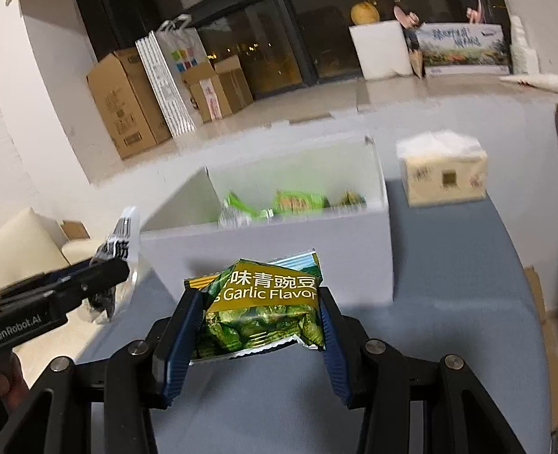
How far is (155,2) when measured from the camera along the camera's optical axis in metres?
0.906

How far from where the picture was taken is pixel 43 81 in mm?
588

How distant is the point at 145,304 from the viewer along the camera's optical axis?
1.217 feet

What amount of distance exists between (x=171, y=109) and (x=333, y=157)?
2.338 feet

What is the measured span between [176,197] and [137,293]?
0.174 meters

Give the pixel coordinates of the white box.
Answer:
(295, 233)

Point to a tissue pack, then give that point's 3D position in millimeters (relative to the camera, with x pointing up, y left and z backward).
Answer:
(443, 173), at (73, -236, -337)

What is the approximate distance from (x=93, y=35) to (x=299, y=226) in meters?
1.276

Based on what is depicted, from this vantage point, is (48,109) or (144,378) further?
(48,109)

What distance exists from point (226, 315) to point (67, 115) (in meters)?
1.038

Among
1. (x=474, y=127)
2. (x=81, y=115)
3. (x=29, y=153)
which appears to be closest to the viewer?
(x=474, y=127)

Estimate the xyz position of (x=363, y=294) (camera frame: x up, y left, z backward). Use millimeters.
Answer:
(-66, -84, -259)

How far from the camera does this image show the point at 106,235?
967 mm

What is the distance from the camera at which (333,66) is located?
90.1 centimetres

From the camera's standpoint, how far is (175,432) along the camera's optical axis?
0.639 feet

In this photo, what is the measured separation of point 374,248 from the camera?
223 millimetres

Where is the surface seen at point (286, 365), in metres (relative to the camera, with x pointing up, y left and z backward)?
(-0.132, -0.009, -0.240)

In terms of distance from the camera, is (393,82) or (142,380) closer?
(142,380)

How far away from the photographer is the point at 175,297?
0.348 m
